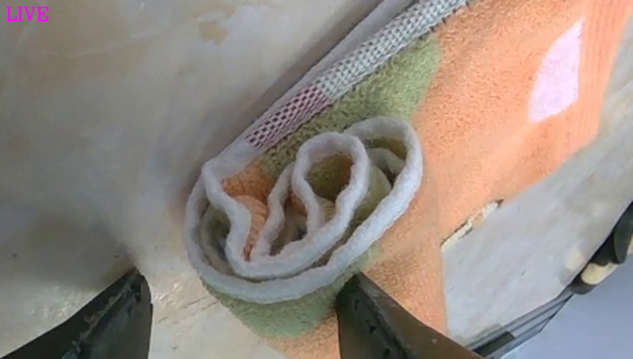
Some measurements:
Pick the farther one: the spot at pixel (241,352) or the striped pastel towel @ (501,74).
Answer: The spot at pixel (241,352)
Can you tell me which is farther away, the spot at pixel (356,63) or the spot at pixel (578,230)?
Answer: The spot at pixel (578,230)
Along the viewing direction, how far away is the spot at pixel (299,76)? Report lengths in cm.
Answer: ~14.1 centimeters
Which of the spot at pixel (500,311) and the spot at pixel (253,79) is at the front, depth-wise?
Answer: The spot at pixel (253,79)
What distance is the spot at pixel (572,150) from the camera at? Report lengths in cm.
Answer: ~24.2 centimeters
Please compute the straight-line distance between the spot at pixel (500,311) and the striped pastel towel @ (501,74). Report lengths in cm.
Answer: ~42.3 centimeters
